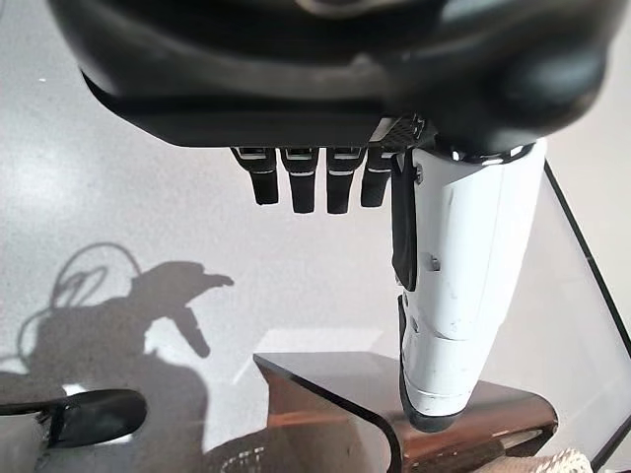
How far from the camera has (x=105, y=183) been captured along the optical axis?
54.5 centimetres

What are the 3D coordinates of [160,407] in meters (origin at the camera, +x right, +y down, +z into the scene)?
(-0.246, 0.263, 0.480)

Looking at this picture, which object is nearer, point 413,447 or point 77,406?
point 413,447

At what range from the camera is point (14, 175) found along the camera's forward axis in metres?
0.482

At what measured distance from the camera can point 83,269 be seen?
0.489 m

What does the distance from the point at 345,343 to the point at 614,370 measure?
4.709 ft

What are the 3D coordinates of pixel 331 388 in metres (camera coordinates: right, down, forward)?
(0.008, 0.176, 0.360)

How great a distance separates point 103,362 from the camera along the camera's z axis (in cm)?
46.4

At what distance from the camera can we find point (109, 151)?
1.858 feet

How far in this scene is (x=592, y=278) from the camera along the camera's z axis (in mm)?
1539

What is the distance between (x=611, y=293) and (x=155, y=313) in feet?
6.405

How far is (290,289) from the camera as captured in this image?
66.1 cm

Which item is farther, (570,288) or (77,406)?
(570,288)

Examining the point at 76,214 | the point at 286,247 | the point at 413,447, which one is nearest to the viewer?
the point at 413,447

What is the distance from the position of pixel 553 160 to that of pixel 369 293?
134.3 cm

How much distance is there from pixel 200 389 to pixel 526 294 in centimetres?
114.9

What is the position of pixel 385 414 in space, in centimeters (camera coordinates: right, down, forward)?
(5.3, 15.8, 27.8)

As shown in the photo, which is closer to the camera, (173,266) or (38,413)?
(38,413)

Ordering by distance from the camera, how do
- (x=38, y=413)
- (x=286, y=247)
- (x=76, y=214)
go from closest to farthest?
(x=38, y=413) < (x=76, y=214) < (x=286, y=247)

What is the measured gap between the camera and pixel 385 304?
78.4cm

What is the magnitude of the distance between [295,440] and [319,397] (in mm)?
274

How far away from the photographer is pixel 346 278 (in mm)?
748

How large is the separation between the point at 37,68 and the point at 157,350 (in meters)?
0.525
